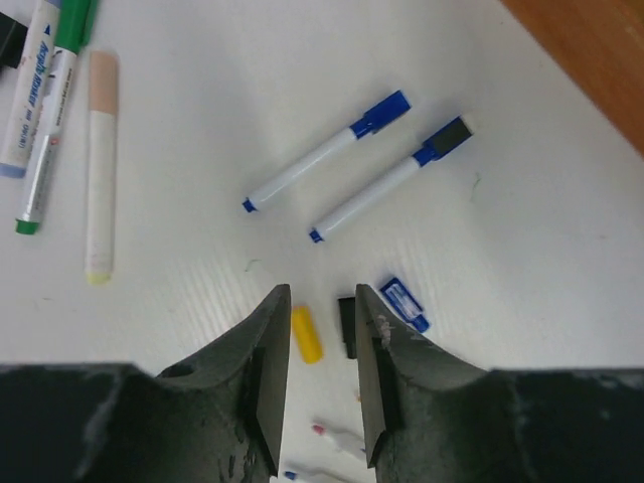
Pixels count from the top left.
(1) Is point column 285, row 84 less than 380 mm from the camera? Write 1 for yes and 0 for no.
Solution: 1
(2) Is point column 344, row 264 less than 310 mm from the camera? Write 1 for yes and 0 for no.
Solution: 1
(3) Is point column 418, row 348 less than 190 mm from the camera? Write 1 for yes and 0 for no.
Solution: 1
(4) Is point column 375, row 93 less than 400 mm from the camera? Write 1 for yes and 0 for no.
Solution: 1
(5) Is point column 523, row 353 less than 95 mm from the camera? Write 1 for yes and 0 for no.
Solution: 0
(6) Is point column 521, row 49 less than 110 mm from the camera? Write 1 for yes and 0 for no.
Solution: 0
